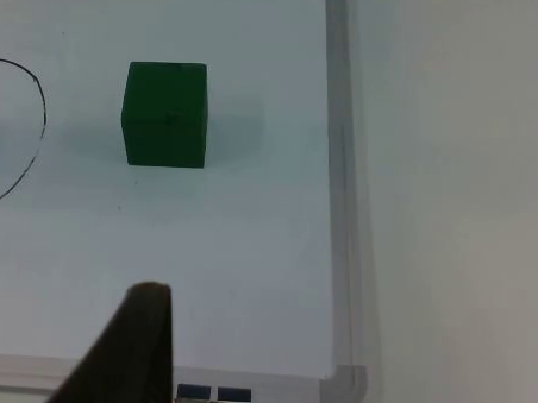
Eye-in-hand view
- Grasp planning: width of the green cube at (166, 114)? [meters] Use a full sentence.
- In reality, the green cube at (166, 114) is 0.051 meters wide.
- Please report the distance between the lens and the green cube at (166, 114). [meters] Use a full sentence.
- The camera sees the green cube at (166, 114) at a depth of 0.425 meters.
